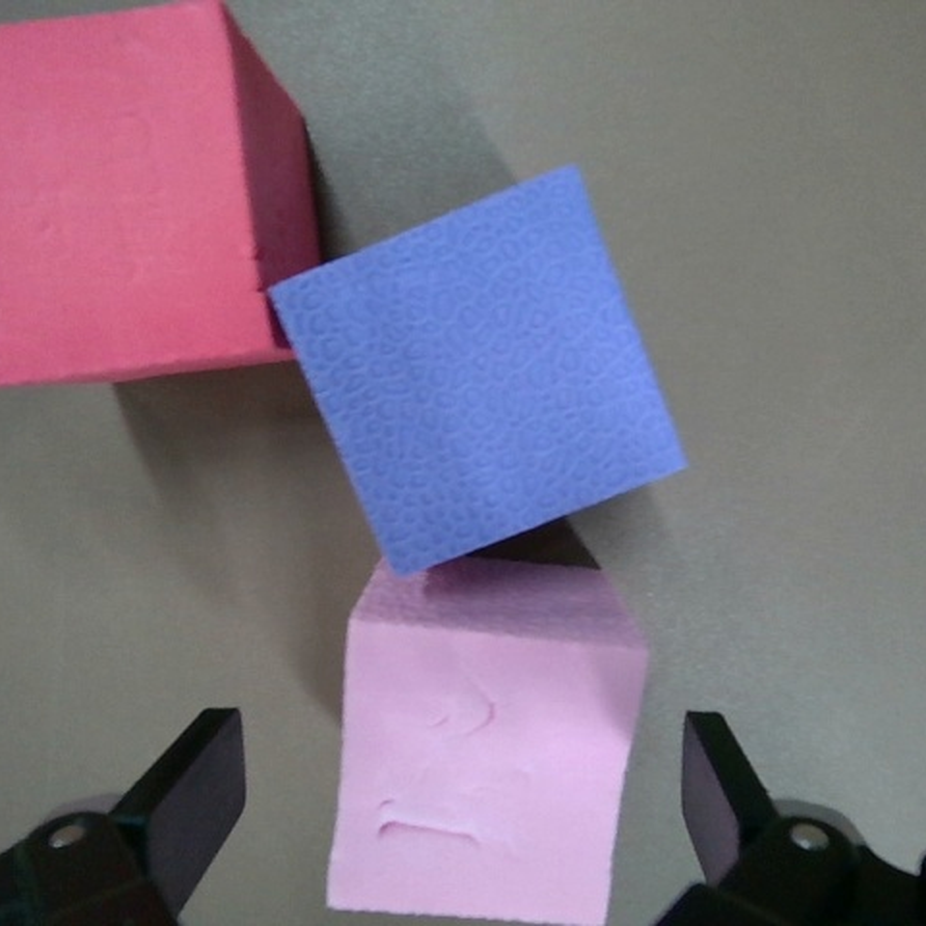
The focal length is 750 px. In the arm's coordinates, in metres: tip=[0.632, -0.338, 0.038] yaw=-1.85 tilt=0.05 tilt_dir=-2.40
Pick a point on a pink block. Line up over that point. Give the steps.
Pink block: pixel (487, 755)
Where the gripper would land: (462, 753)
Gap right in the image ≈ 0.005 m
Gap up in the image ≈ 0.007 m
Image right, in the arm's axes = (cos(yaw), sin(yaw)) = (cos(-1.85), sin(-1.85)) = (-0.276, -0.961)
Image up, in the arm's axes = (-sin(yaw), cos(yaw)) = (0.961, -0.276)
Move = gap right · image right + gap up · image up = 0.005 · (-0.276, -0.961) + 0.007 · (0.961, -0.276) = (0.005, -0.007) m
Target = tip + move = (0.632, -0.338) + (0.005, -0.007) = (0.637, -0.345) m
Length of the move = √(0.005² + (-0.007)²) = 0.009 m
Lined up already (within 0.02 m)? 0.009 < 0.02, so yes
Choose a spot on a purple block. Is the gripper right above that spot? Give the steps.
Purple block: pixel (475, 398)
Where the gripper would land: (462, 753)
Gap right in the image ≈ 0.005 m
Gap up in the image ≈ 0.078 m
Image right, in the arm's axes = (cos(yaw), sin(yaw)) = (cos(-1.85), sin(-1.85)) = (-0.276, -0.961)
Image up, in the arm's axes = (-sin(yaw), cos(yaw)) = (0.961, -0.276)
Move = gap right · image right + gap up · image up = 0.005 · (-0.276, -0.961) + 0.078 · (0.961, -0.276) = (0.074, -0.026) m
Target = tip + move = (0.632, -0.338) + (0.074, -0.026) = (0.706, -0.364) m
Length of the move = √(0.074² + (-0.026)²) = 0.078 m
Lined up (within 0.02 m)? 0.078 ≥ 0.02, so no
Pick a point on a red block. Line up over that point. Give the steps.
Red block: pixel (89, 184)
Where the gripper would land: (462, 753)
Gap right in the image ≈ -0.064 m
Gap up in the image ≈ 0.118 m
Image right, in the arm's axes = (cos(yaw), sin(yaw)) = (cos(-1.85), sin(-1.85)) = (-0.276, -0.961)
Image up, in the arm's axes = (-sin(yaw), cos(yaw)) = (0.961, -0.276)
Move = gap right · image right + gap up · image up = -0.064 · (-0.276, -0.961) + 0.118 · (0.961, -0.276) = (0.131, 0.029) m
Target = tip + move = (0.632, -0.338) + (0.131, 0.029) = (0.763, -0.309) m
Length of the move = √(0.131² + 0.029²) = 0.134 m
Lined up already (within 0.02 m)? 0.134 ≥ 0.02, so no
